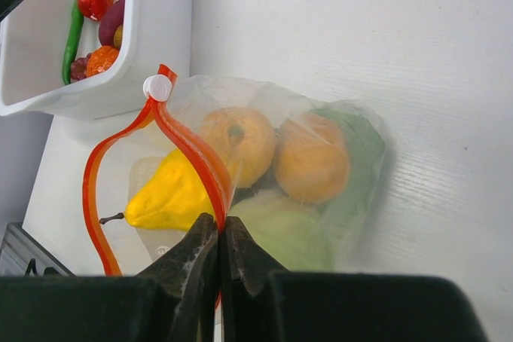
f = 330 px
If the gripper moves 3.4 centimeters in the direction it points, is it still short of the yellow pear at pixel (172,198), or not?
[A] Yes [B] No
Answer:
[A] Yes
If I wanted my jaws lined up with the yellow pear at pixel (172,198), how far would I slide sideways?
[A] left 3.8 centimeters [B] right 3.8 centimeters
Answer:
[A] left 3.8 centimeters
